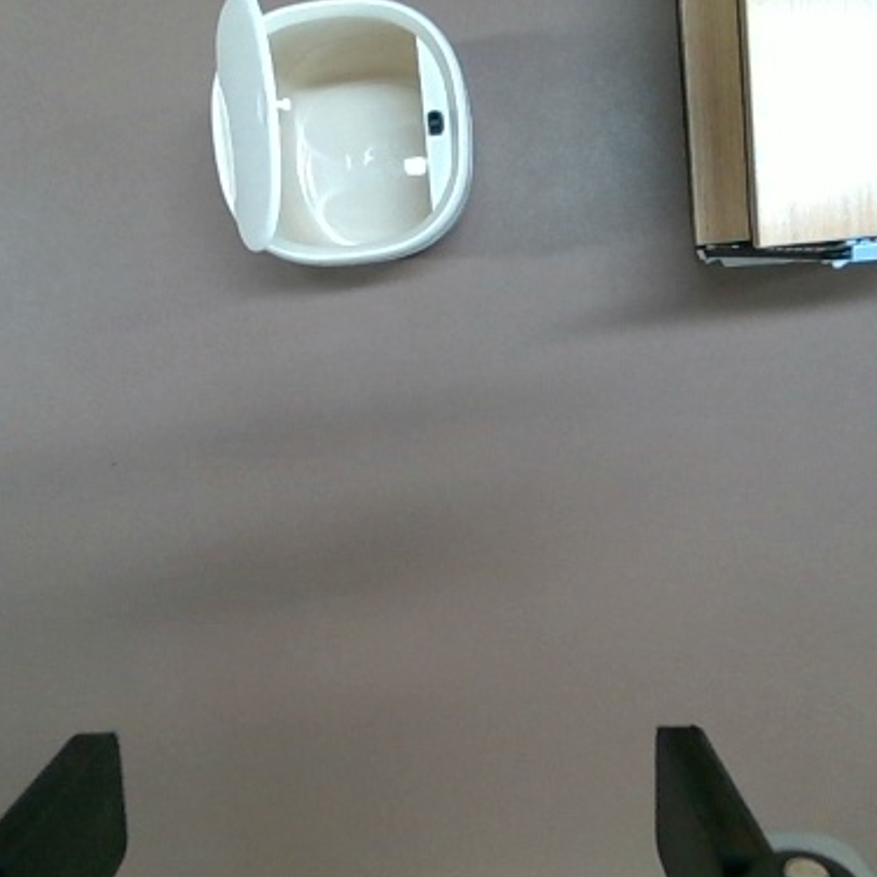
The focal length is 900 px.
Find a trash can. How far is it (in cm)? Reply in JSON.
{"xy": [363, 164], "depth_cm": 59.0}
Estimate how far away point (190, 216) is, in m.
0.607
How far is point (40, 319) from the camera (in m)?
0.627
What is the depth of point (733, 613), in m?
0.628
